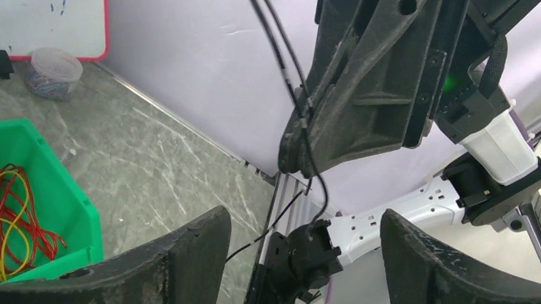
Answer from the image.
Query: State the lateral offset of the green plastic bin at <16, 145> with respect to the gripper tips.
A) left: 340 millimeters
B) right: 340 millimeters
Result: A
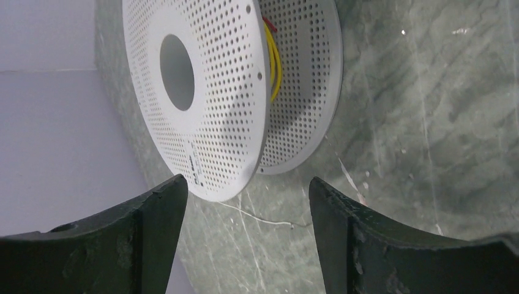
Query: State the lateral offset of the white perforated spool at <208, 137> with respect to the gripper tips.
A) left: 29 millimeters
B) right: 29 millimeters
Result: A
